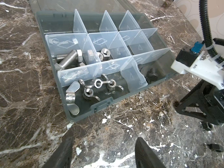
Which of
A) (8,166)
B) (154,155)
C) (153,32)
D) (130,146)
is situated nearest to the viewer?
(154,155)

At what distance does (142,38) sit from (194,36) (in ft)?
1.361

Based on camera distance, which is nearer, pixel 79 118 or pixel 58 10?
pixel 79 118

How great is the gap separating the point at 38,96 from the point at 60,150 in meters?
0.138

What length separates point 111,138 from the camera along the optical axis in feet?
0.666

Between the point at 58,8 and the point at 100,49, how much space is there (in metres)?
0.153

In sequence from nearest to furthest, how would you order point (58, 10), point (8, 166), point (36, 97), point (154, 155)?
point (154, 155), point (8, 166), point (36, 97), point (58, 10)

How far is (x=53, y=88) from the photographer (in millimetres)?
194

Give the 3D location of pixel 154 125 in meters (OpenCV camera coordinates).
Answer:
(0.092, 0.085, 0.253)

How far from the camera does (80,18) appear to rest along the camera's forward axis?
20.9 cm

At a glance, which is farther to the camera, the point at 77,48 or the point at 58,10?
the point at 58,10

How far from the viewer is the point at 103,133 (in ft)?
0.657

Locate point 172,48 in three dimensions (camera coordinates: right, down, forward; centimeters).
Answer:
(22.1, -12.2, 42.0)

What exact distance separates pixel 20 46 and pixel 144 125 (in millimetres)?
293

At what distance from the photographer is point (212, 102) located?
21.2 centimetres

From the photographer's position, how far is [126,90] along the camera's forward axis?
0.835ft

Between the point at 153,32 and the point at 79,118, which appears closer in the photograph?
the point at 79,118

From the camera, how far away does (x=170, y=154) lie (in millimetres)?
241

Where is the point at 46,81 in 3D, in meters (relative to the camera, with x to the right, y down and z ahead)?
(-0.121, -0.005, 0.193)

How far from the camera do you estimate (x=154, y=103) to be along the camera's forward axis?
0.277m

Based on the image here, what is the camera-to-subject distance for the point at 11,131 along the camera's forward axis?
0.147m

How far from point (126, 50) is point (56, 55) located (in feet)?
0.460

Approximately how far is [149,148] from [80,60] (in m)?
0.187
